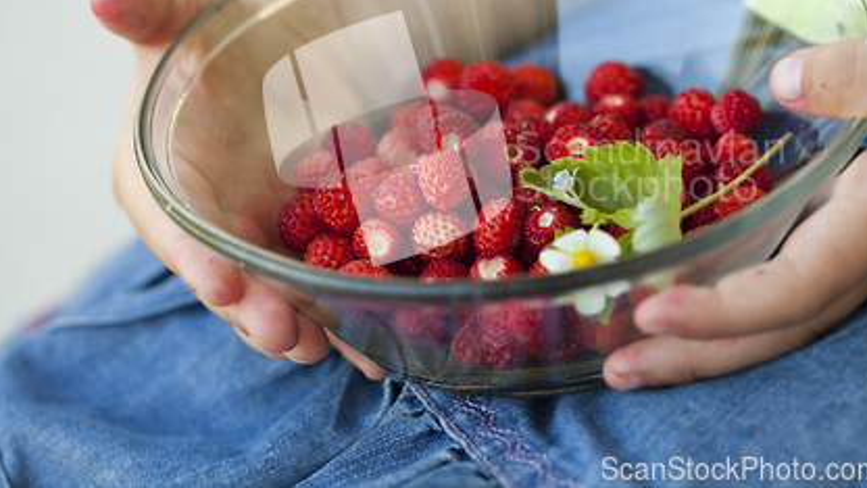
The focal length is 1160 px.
Of the pile of strawberries and the spot at pixel (378, 7), nearest the camera position is the pile of strawberries.
In this image, the depth of the spot at pixel (167, 334) is roughly 0.296 metres.
The distance from the camera to the spot at pixel (234, 388) comes out to 0.280 metres.
The spot at pixel (286, 182) sits 0.265 metres from the camera.
The real-world distance between the spot at pixel (286, 182) and the pile of strawberries near (480, 163) is approximately 0.046 metres.
